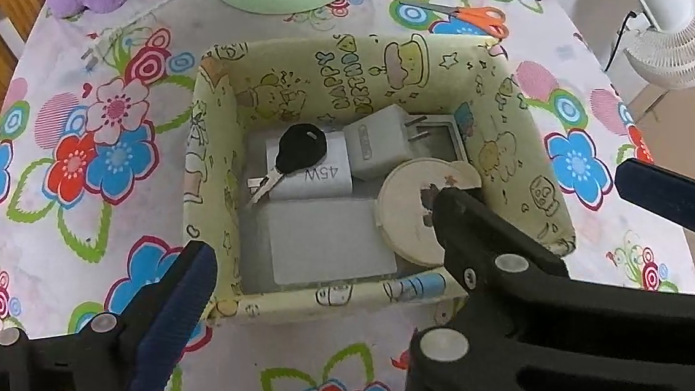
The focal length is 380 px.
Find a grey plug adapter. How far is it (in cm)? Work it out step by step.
Location: (379, 142)
Edges: (348, 158), (406, 131)
Span in the image = sqrt((406 - 348)**2 + (158 - 131)**2) = 64 px
Real span ~ 4.5 cm
Distance from the camera = focal length * real span / span in the image = 380 * 4.5 / 64 = 26.7 cm
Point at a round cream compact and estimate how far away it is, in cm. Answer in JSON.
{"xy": [412, 204], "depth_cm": 23.6}
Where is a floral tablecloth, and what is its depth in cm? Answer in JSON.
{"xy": [102, 142], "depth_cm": 28.4}
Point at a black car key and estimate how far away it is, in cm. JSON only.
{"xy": [301, 148], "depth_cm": 25.4}
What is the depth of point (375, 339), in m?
0.230
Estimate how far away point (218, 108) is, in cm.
22.2
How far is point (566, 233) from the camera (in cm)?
17.6
